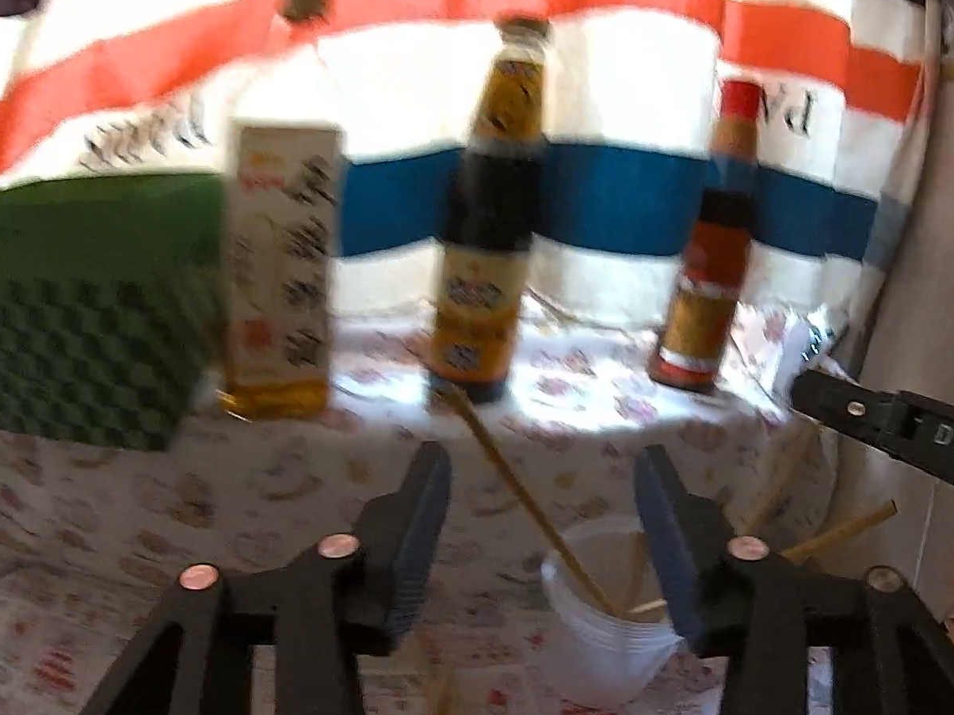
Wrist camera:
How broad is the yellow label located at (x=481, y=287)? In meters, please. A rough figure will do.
I'd estimate 0.05 m.

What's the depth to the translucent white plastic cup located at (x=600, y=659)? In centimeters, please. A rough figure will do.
I'd estimate 22 cm.

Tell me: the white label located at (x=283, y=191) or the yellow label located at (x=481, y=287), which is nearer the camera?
I'd say the white label.

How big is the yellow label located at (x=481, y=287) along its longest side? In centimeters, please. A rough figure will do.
Estimated 8 cm.

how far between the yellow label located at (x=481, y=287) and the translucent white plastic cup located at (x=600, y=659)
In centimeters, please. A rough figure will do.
It's about 22 cm.

